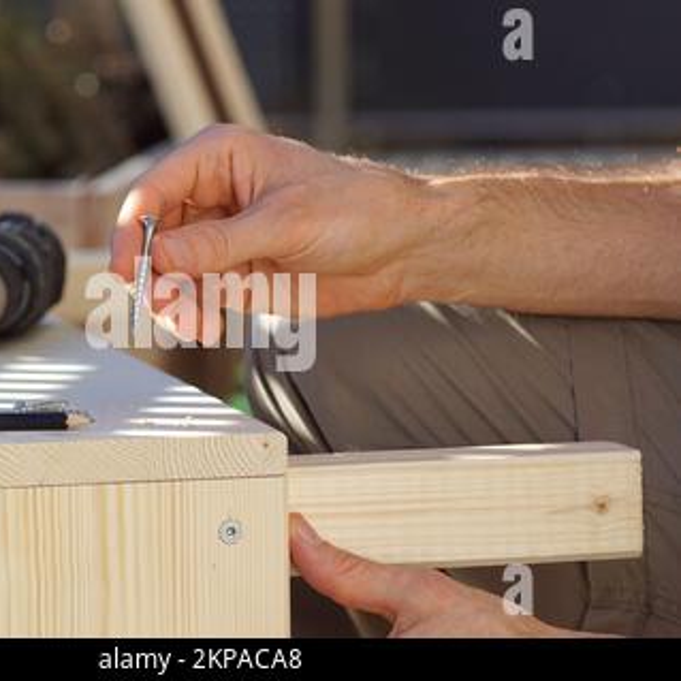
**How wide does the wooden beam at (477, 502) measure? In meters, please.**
0.05 metres

